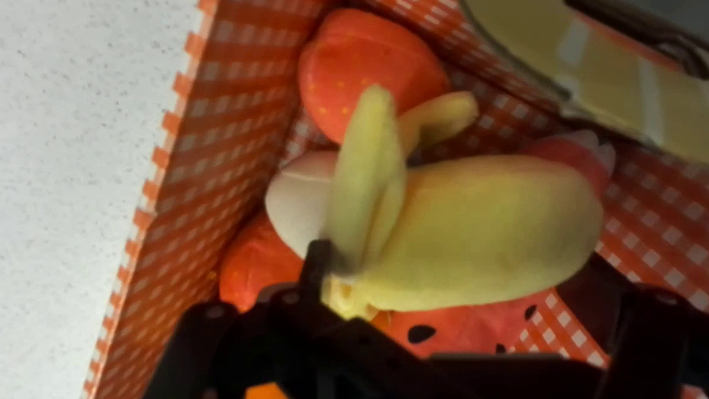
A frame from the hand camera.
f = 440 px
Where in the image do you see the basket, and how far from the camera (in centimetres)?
column 172, row 222, 14.0 cm
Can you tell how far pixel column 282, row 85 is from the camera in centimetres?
approximately 16.5 cm
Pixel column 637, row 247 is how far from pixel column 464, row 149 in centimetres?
approximately 7.9 cm
